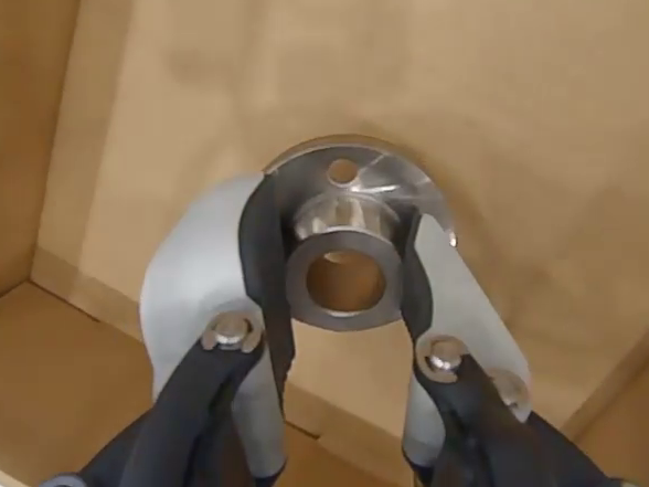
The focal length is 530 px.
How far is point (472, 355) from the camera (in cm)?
9.4
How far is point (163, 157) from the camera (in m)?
0.162
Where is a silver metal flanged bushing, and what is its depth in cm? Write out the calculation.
Position in the image: (348, 193)
Edge pixels: (350, 137), (380, 324)
Size in the image = sqrt((380 - 350)^2 + (324 - 137)^2) = 189 px
Actual size ≈ 4.8 cm
Distance from the camera = focal length * actual size / size in the image = 530 * 4.8 / 189 = 13.5 cm
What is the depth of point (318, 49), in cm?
14.0
